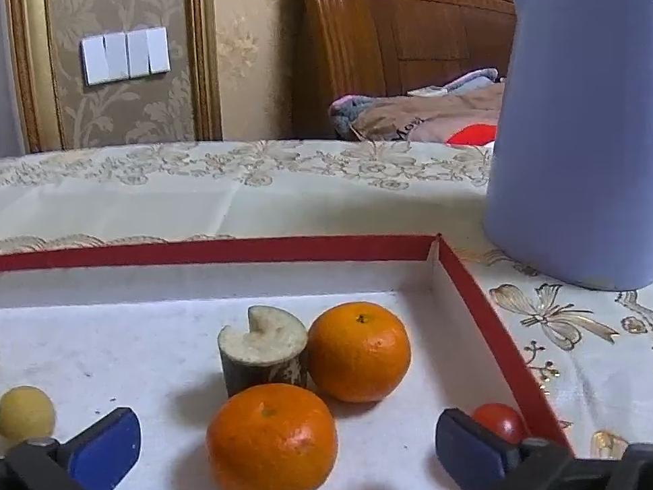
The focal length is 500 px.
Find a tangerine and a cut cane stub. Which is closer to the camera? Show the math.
Tangerine: pixel (269, 441), depth: about 15.2 cm
Cut cane stub: pixel (262, 355), depth: about 18.2 cm
Depths: 15.2 < 18.2
Closer: tangerine
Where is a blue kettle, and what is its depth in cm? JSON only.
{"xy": [592, 173], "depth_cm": 26.0}
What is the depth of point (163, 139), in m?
0.977
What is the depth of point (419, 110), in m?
1.024
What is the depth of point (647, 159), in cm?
24.3
